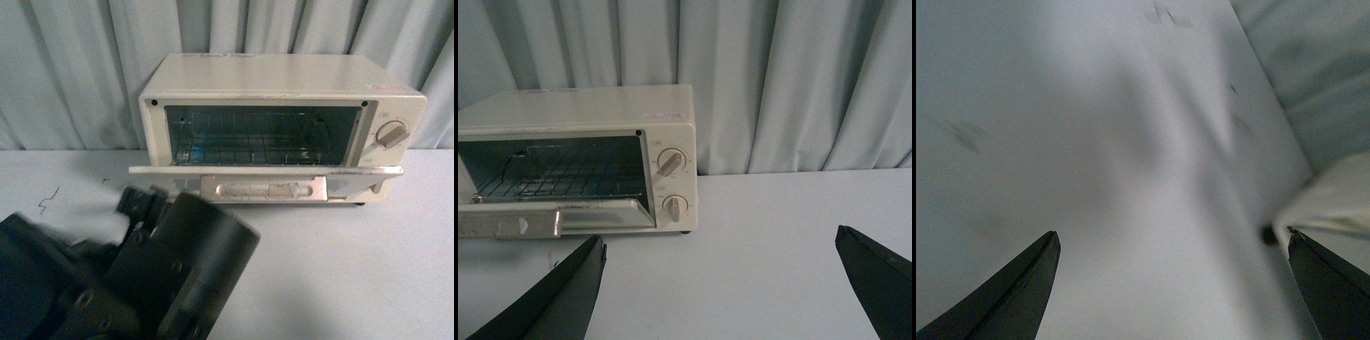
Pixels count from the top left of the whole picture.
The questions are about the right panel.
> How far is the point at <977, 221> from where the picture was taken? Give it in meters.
0.122 m
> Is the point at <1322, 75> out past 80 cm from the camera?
No
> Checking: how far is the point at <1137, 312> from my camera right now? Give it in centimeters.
15.5 cm
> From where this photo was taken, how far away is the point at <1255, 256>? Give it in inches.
9.2 in
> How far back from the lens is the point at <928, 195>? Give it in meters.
0.115 m
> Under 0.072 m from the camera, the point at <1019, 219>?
No
